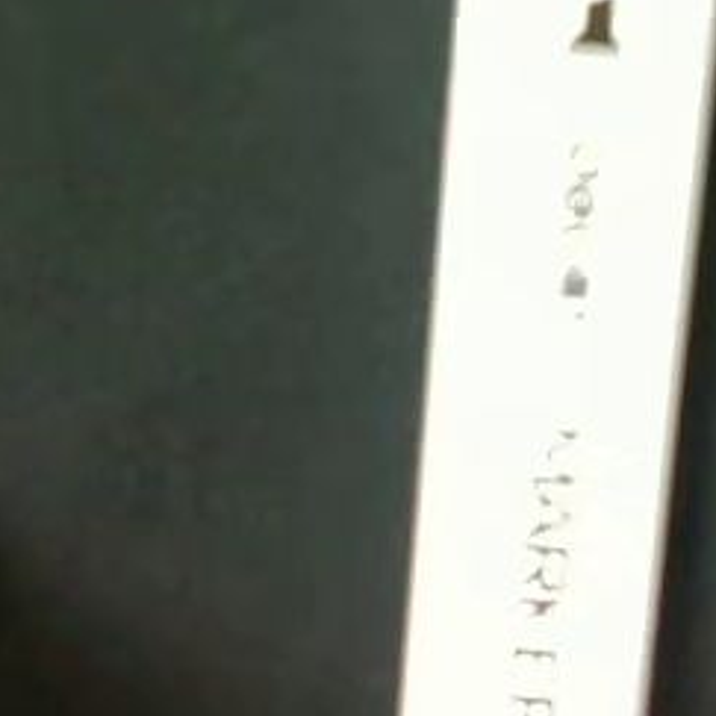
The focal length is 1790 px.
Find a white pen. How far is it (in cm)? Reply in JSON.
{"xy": [599, 116], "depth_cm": 10.8}
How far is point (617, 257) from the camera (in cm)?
11.0
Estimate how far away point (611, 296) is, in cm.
11.1
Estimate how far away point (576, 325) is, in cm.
11.1
